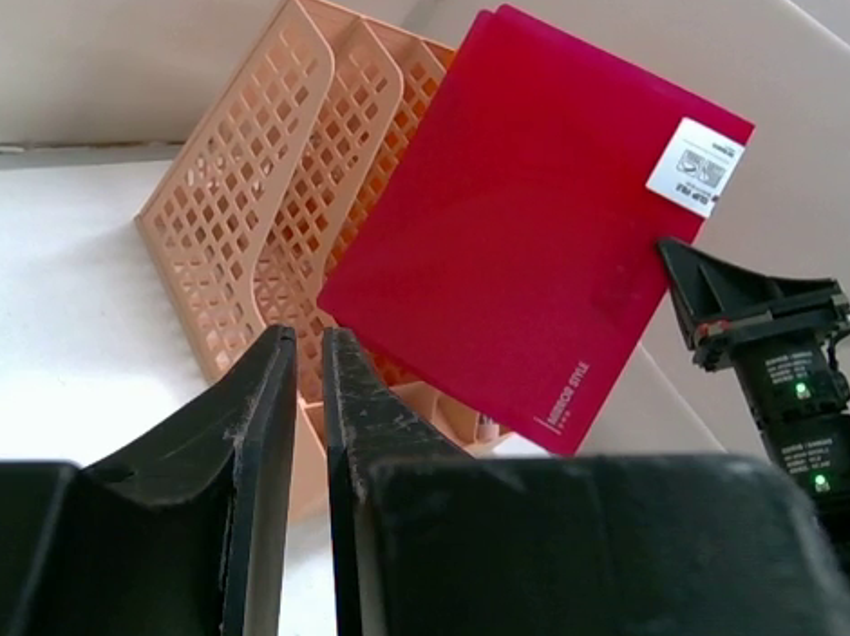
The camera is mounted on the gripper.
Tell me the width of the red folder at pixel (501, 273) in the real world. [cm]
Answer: 22.7 centimetres
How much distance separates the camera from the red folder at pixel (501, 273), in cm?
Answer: 55.5 centimetres
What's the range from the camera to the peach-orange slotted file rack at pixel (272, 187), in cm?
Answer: 54.9 centimetres
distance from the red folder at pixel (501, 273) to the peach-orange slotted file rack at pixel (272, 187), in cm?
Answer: 19.2 centimetres
